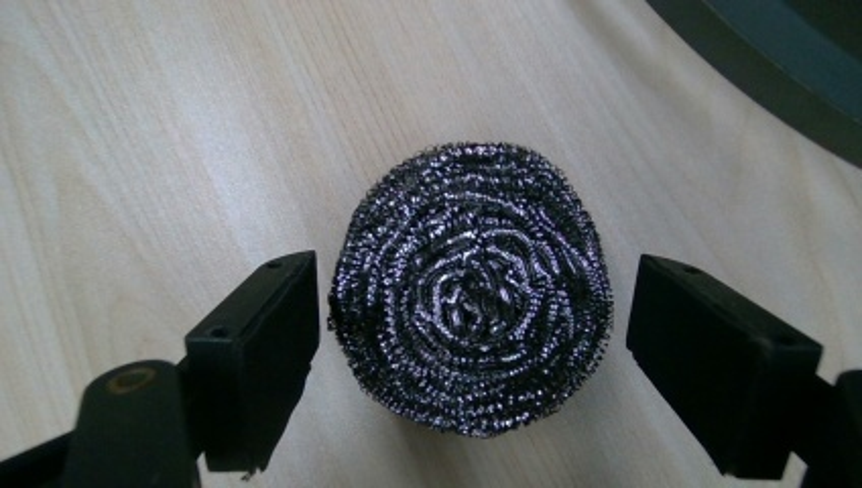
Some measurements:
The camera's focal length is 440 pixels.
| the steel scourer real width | 0.058 m |
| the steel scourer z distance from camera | 0.087 m |
